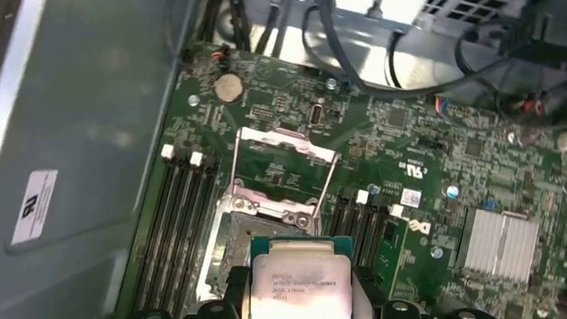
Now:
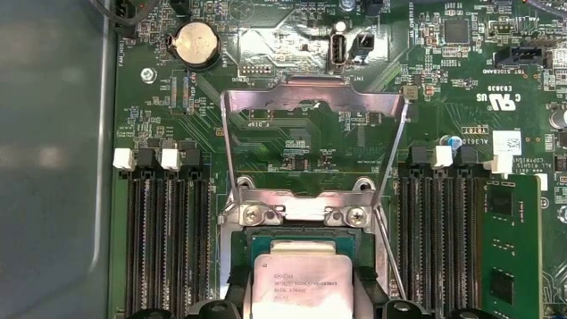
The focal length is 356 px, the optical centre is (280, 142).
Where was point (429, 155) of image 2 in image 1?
[355, 193]
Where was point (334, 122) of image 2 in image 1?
[303, 159]
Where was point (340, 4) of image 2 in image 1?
[326, 83]
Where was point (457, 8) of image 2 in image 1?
[401, 104]
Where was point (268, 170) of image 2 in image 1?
[255, 178]
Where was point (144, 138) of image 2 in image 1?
[181, 139]
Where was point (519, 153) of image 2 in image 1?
[416, 206]
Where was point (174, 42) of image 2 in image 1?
[215, 84]
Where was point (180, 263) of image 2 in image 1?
[186, 223]
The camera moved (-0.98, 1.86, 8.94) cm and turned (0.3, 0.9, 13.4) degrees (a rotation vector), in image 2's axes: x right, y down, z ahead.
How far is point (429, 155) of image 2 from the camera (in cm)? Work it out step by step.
Match in image 1: (355, 193)
Lens distortion: small
Corrected for the turn = (355, 193) rotated by (-0.3, -0.9, -13.4) degrees = (359, 177)
Shift in x = 359 - 429 = -70 px
Pixels from centre = 359 - 280 = 79 px
Depth = (focal length * move right - pixels from centre * move ahead) / shift = (356 * (-0.98) - 79 * 8.94) / (-70) = (-348.88 - 706.26) / (-70) = -1055.14 / (-70) = 15.1 cm
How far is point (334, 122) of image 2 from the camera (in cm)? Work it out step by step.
Match in image 1: (303, 159)
Lens distortion: small
Corrected for the turn = (303, 159) rotated by (-0.3, -0.9, -13.4) degrees = (301, 156)
Shift in y = 156 - 122 = 34 px
Pixels from centre = 156 - 142 = 14 px
Depth = (focal length * move down - pixels from centre * move ahead) / shift = (356 * 1.86 - 14 * 8.94) / 34 = (662.16 - 125.16) / 34 = 537 / 34 = 15.8 cm
